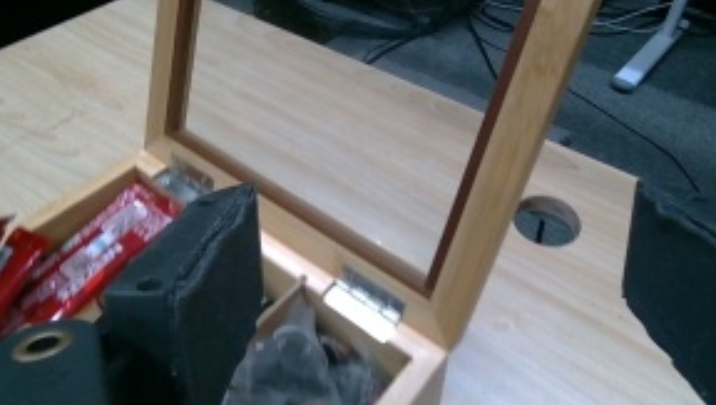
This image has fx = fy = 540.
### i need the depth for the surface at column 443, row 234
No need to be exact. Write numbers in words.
Nine inches

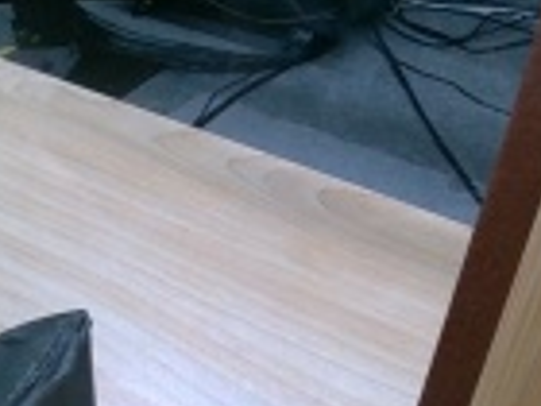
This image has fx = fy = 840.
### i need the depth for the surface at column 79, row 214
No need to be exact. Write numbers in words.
Fifteen inches

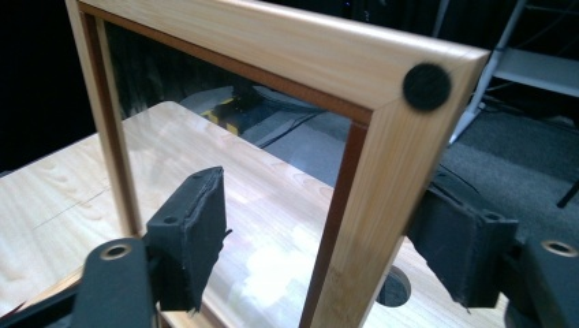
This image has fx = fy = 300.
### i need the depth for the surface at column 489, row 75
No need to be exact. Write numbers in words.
Sixty inches

